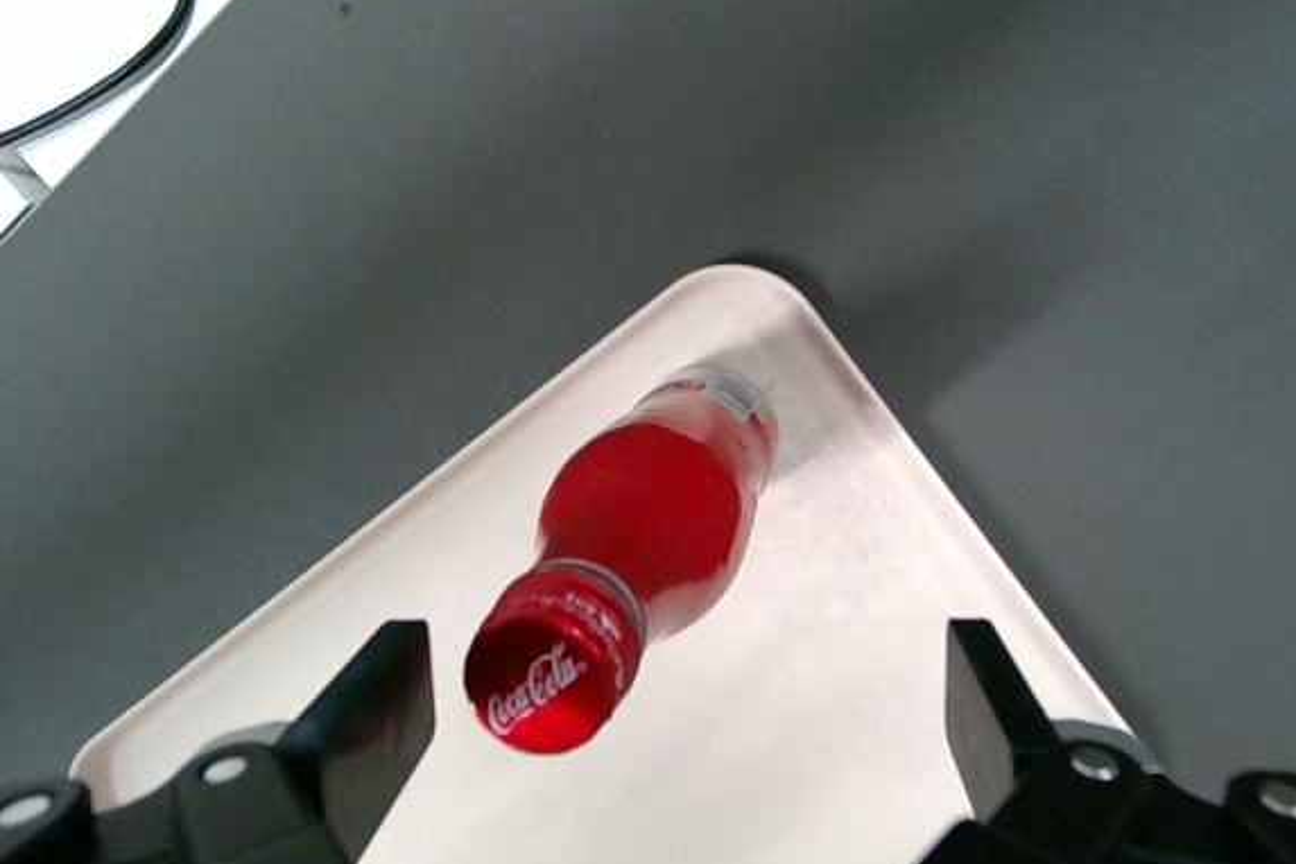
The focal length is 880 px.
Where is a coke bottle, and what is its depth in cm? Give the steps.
Location: (645, 523)
Edges: (540, 516), (712, 603)
Span in the image = √((712 - 540)² + (603 - 516)²) = 193 px
Physical span ≈ 4.3 cm
Depth = focal length × physical span / span in the image = 880 × 4.3 / 193 = 19.6 cm
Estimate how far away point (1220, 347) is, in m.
0.296
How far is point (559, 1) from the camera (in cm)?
30.8
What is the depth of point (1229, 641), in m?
0.306
